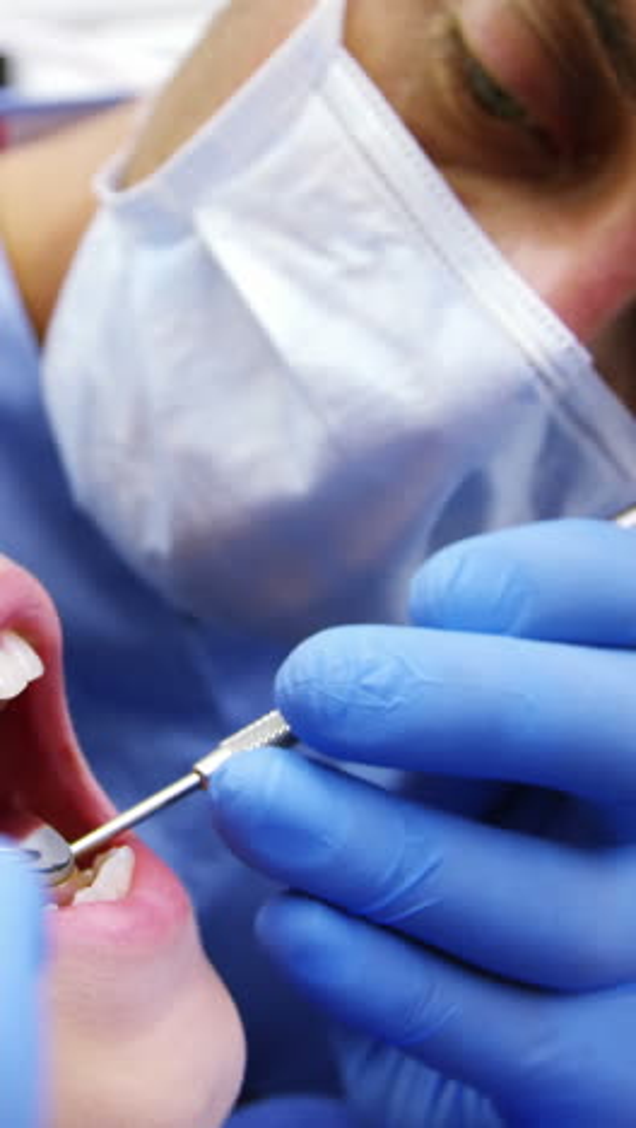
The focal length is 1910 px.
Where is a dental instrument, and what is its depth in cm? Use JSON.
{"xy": [196, 779], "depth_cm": 30.9}
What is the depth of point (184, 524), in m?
0.356
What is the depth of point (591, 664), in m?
0.307
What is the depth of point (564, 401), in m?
0.346
